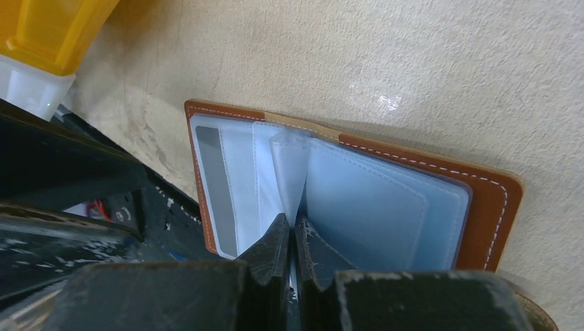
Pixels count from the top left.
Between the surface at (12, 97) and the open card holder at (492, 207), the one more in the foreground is the open card holder at (492, 207).
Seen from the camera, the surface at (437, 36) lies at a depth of 3 inches.
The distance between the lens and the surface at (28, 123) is 4 inches.
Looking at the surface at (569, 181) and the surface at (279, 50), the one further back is the surface at (279, 50).
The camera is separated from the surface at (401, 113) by 4 inches.
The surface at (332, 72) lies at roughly 4 inches from the camera.
